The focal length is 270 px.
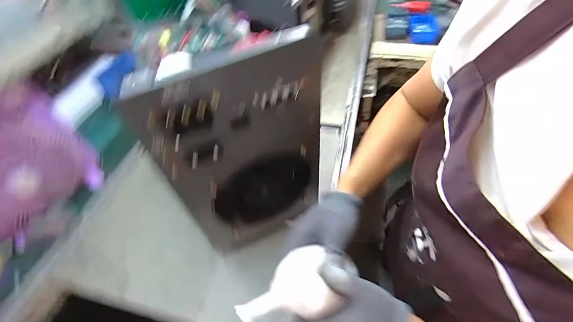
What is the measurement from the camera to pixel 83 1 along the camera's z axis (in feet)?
2.14

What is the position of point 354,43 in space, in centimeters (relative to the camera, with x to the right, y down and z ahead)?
(35.6, -61.7, 141.7)

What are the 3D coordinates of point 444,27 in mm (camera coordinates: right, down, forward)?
(649, -550, 1111)

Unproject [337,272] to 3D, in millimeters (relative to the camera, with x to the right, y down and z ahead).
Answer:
(53, 118, 284)

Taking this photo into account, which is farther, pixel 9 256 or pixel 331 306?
pixel 9 256

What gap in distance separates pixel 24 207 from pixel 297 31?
2.574ft

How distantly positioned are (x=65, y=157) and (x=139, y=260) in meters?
0.33

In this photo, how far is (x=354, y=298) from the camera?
0.28 m

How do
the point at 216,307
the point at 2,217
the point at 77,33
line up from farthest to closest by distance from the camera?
the point at 77,33
the point at 2,217
the point at 216,307

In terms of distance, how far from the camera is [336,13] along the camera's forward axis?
3.917 feet

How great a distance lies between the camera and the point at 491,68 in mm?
212

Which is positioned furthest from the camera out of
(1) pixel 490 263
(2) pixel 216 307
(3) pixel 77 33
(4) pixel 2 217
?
(3) pixel 77 33

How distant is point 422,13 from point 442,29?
11.1 centimetres

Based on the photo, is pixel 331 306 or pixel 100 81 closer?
pixel 331 306

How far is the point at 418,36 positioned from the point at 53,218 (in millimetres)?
1379

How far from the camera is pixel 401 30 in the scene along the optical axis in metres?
1.13

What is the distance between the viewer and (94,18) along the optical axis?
0.70m

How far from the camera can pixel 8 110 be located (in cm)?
57.1

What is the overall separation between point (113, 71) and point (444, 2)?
56.45 inches

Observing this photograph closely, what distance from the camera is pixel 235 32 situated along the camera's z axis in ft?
1.88

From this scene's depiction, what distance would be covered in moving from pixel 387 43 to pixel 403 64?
0.356 ft

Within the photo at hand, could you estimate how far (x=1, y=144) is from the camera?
58.9 cm

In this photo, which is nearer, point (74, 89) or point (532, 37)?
point (532, 37)
